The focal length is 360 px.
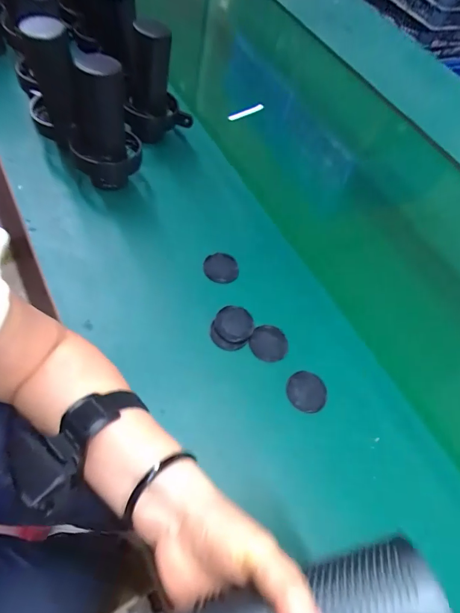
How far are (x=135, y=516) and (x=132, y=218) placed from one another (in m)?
0.409

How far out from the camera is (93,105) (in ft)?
1.564

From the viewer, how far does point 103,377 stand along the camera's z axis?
311 millimetres

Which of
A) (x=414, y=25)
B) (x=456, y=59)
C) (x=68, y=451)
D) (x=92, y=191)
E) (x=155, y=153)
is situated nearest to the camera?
(x=68, y=451)

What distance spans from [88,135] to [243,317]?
1.138 feet

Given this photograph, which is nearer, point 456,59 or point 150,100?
point 150,100

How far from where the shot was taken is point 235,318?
0.476m

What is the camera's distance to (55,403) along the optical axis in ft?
0.962

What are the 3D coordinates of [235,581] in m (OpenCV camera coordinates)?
(0.003, 0.157, 0.207)

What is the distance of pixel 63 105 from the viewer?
0.531m

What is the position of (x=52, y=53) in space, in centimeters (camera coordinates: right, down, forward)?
(-23.2, -32.9, 47.5)

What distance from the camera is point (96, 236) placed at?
528 mm

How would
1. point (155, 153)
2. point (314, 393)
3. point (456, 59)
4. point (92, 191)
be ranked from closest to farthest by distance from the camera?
point (314, 393)
point (92, 191)
point (155, 153)
point (456, 59)

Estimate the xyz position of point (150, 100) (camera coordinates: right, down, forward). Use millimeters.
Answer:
(-140, -363, 641)

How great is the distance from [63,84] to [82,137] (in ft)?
0.226

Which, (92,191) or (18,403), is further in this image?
(92,191)

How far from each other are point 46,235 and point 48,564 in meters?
0.466

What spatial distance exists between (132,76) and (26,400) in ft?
1.906

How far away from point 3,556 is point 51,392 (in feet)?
1.180

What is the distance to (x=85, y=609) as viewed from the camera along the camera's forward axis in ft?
1.724

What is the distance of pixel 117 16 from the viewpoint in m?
0.562

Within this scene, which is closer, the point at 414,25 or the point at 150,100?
the point at 150,100

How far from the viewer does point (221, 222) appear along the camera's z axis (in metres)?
0.545
